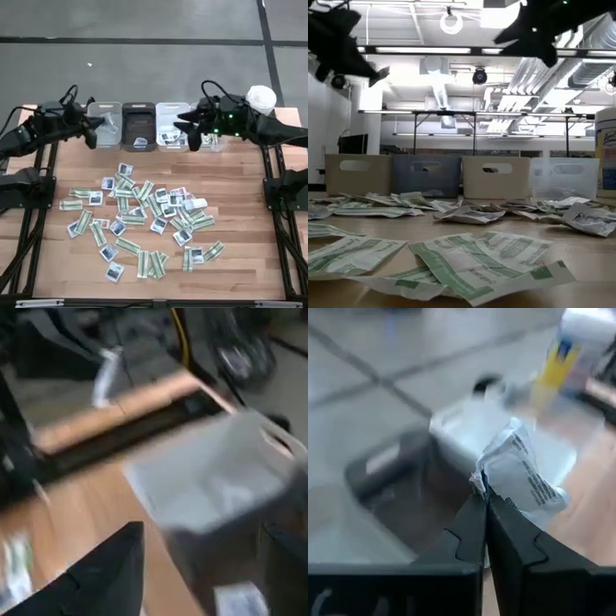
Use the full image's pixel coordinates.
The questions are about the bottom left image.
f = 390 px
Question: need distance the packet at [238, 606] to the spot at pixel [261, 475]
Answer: 8 inches

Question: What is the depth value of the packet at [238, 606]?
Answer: 15 inches

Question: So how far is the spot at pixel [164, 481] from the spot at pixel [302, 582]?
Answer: 18 inches

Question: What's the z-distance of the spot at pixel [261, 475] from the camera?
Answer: 21 inches

